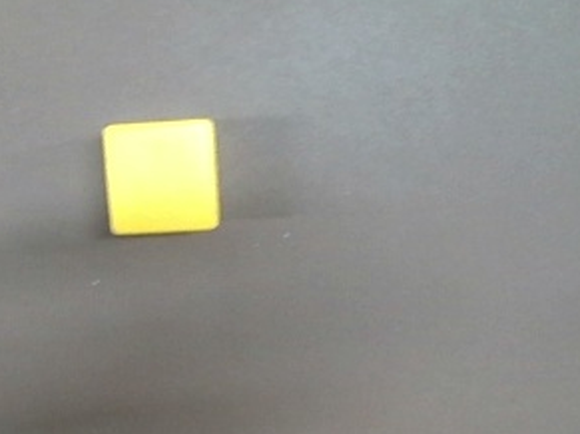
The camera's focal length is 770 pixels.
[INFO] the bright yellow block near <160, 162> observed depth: 35.6 cm
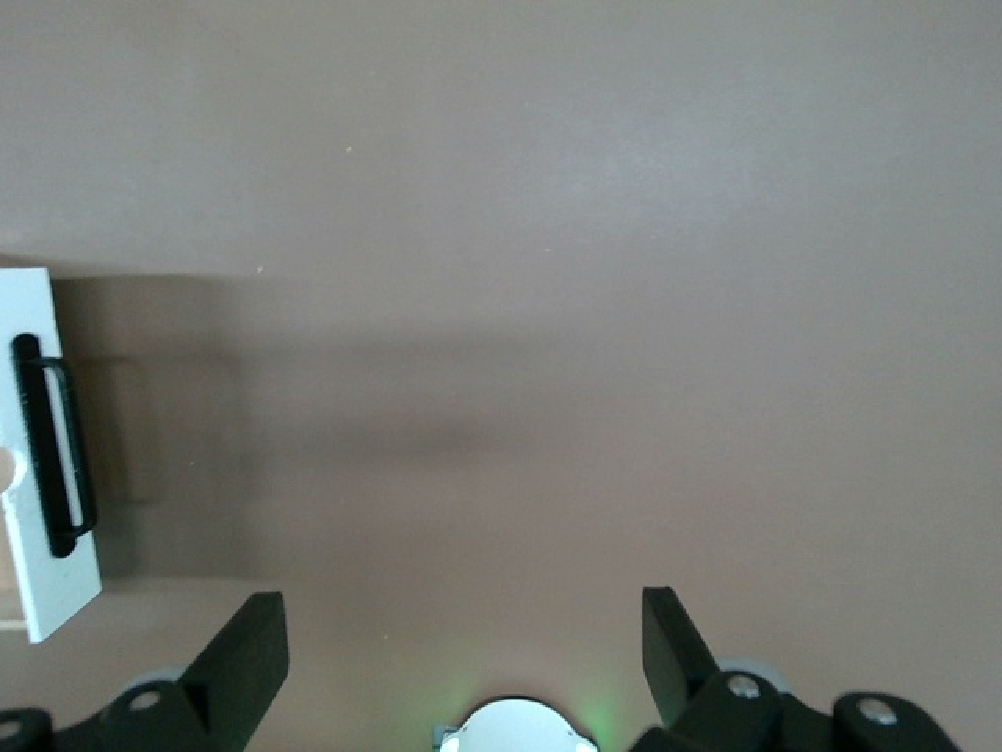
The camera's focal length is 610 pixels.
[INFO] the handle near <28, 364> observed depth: 50.6 cm
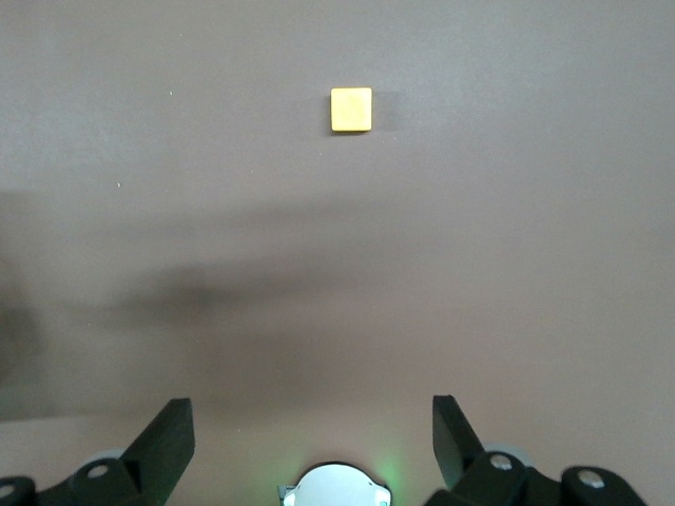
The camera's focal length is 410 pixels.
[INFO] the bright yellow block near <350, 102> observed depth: 50.6 cm
